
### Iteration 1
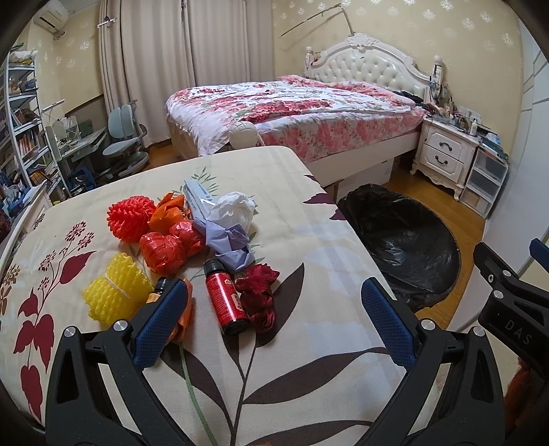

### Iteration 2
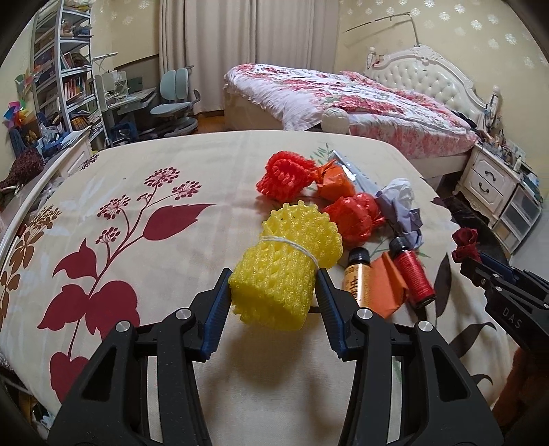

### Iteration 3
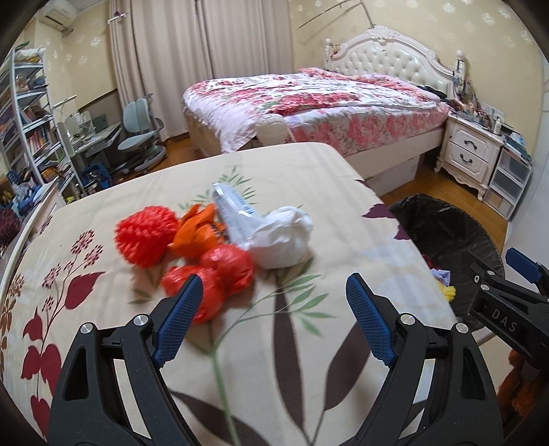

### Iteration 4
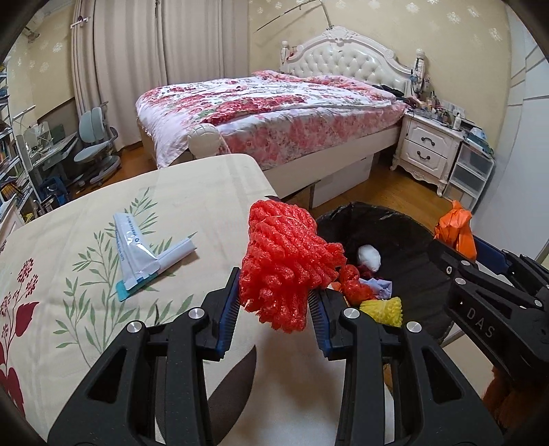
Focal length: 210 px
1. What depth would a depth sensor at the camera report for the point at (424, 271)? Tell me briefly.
Close to 11.4 in.
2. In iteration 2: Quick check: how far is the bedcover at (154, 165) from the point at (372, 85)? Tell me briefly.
Looks like 93.4 in.
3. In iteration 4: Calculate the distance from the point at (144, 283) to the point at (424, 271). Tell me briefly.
Close to 15.6 in.
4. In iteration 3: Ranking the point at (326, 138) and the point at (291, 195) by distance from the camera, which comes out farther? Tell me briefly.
Looks like the point at (326, 138).
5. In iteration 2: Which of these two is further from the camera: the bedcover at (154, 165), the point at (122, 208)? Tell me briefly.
The farther one is the bedcover at (154, 165).
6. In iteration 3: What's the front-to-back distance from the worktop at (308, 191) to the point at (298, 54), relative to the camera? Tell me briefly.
By about 89.3 in.
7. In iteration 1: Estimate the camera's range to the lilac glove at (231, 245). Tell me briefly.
7.9 in or so.
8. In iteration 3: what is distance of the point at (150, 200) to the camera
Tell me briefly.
I'd say 11.2 in.
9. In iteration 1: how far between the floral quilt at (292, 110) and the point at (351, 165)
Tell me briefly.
Best guess: 18.8 in.
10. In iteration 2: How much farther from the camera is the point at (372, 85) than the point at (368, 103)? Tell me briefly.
The point at (372, 85) is farther by 41.6 in.
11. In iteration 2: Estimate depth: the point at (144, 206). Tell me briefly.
9.0 in, roughly.
